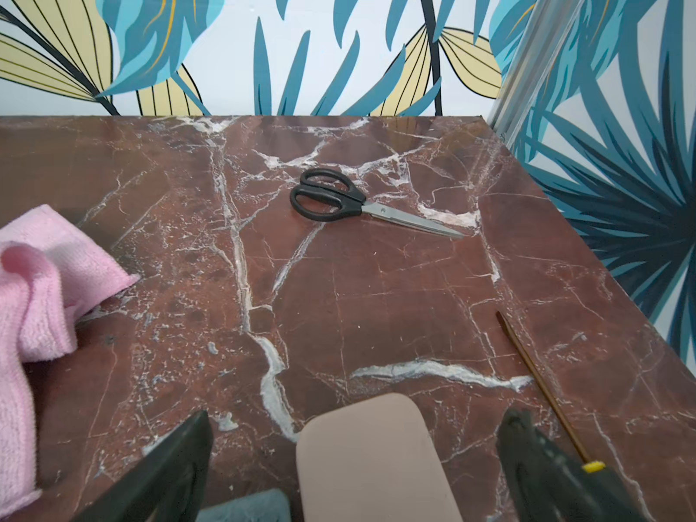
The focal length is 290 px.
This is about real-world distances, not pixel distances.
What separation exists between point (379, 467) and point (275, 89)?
404 mm

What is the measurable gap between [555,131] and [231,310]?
0.464 meters

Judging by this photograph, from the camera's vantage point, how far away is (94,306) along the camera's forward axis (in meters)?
0.210

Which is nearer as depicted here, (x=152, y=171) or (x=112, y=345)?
(x=112, y=345)

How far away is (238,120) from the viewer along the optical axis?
377mm

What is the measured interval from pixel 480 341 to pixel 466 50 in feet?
1.238

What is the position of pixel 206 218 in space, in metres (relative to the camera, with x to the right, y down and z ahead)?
(-0.129, -0.037, 0.270)

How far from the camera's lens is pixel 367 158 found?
34.8 centimetres

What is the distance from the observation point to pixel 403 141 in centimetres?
37.8

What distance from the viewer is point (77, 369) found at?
0.189 m

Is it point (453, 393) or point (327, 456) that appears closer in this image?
point (327, 456)

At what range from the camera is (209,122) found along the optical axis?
1.211ft

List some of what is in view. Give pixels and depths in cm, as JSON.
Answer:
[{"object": "pink eyeglass case", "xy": [372, 465], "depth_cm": 14.3}]

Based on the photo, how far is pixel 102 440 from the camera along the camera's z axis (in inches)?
6.59

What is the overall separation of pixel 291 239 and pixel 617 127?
1.244 ft

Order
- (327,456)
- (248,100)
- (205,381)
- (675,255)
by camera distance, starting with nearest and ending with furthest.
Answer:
1. (327,456)
2. (205,381)
3. (675,255)
4. (248,100)

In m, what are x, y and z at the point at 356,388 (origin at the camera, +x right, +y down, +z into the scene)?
(0.006, 0.077, 0.191)

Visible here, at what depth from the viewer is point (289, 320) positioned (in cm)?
21.7
